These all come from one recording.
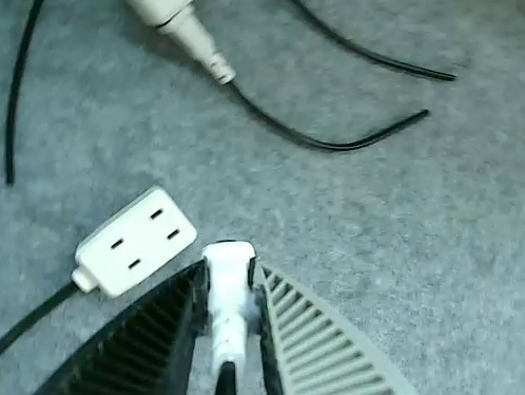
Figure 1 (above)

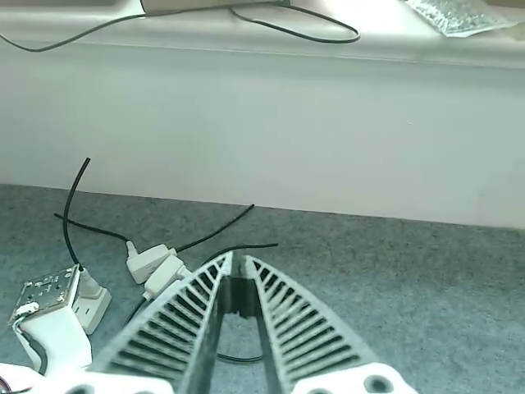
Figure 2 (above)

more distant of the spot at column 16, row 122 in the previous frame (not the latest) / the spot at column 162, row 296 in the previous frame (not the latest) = The spot at column 16, row 122 in the previous frame (not the latest)
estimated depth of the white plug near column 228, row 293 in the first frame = 126 millimeters
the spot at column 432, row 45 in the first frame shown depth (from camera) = 281 millimeters
